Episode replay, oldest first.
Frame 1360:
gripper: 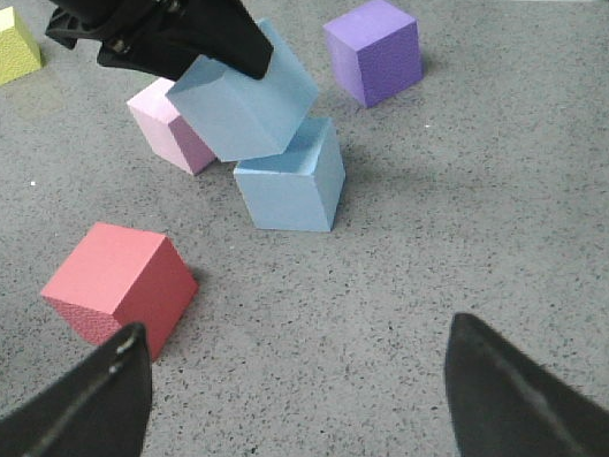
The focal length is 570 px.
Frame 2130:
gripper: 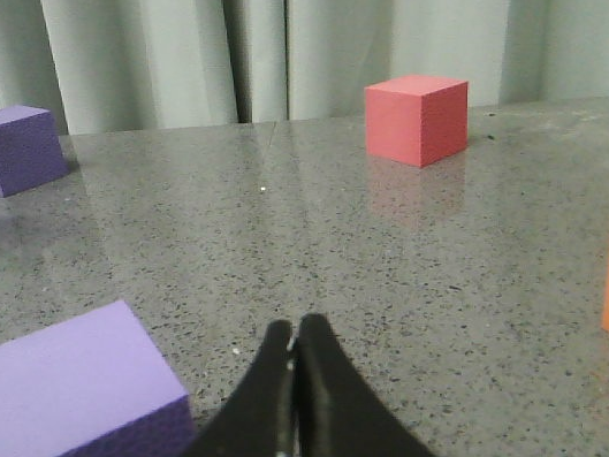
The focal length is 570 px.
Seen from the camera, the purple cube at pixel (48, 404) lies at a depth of 15.6 cm.
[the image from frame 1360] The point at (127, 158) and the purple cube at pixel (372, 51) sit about 24.7 cm from each other.
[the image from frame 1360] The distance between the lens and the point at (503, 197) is 40.2 cm.
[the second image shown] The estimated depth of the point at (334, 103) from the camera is 63.8 cm.
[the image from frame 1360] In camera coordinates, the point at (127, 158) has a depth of 53.1 cm.
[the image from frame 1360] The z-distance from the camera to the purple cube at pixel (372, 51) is 46.5 cm.
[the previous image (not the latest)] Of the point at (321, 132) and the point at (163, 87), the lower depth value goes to the point at (321, 132).
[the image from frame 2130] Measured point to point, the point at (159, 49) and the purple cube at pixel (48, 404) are 53.2 cm apart.
